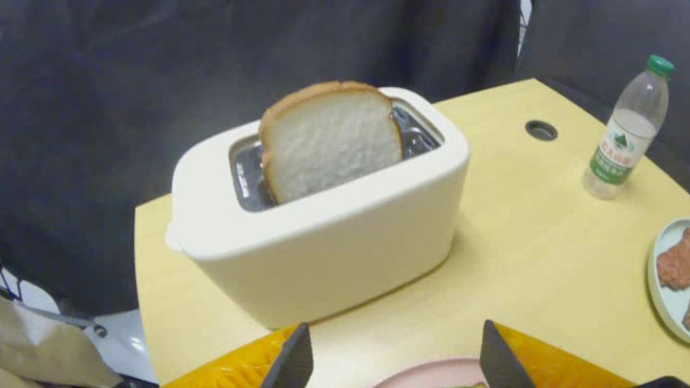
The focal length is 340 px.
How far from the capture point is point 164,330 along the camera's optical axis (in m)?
0.305

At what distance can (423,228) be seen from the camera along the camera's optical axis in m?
0.253

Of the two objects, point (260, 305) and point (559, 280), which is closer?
point (260, 305)

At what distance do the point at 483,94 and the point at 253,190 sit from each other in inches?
19.96

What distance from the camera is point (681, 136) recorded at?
1.241ft

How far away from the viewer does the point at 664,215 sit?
1.057 feet

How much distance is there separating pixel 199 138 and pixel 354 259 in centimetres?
54.0

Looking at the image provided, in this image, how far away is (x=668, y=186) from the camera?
35.5 cm

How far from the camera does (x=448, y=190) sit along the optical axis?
23.0cm

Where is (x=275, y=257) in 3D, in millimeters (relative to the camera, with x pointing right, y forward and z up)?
(-44, 207, -44)

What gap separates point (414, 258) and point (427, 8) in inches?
21.91

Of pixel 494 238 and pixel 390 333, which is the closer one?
pixel 390 333

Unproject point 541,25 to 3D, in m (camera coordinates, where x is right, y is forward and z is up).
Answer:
(0.387, 0.544, 0.409)

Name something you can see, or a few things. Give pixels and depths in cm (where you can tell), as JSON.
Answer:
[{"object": "water bottle", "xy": [626, 132]}, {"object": "wooden table", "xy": [556, 248], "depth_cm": 32.7}, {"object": "white toaster", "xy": [321, 227], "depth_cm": 20.2}]

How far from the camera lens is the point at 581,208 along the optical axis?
36.1cm

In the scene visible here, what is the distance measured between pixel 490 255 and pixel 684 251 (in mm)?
265

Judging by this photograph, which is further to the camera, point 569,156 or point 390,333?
point 569,156

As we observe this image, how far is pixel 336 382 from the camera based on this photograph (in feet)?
0.849
